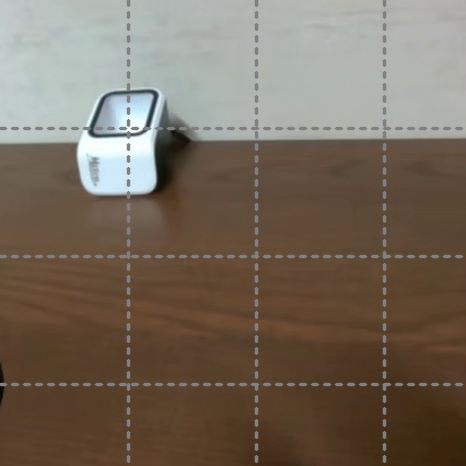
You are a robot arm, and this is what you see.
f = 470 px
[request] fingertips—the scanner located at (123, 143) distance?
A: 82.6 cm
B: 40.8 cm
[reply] B
